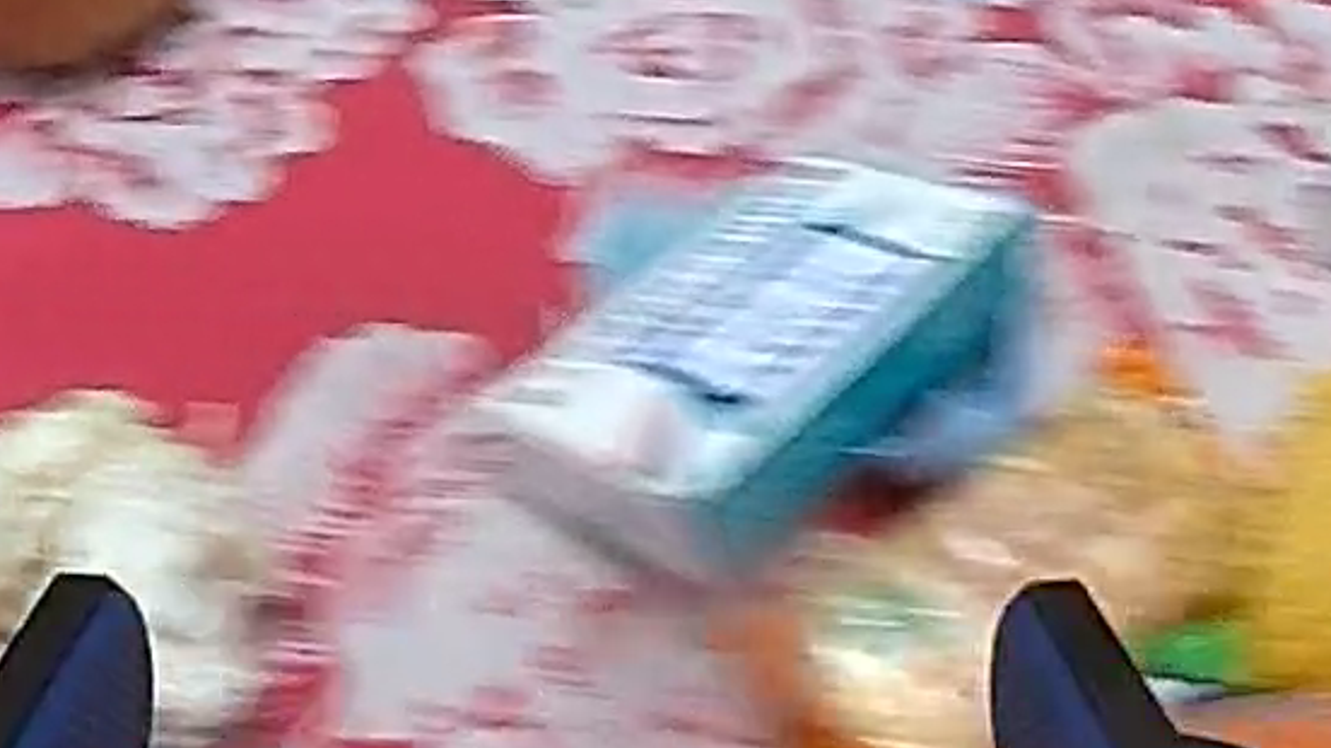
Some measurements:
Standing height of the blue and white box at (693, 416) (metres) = 0.04
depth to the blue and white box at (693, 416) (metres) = 0.23
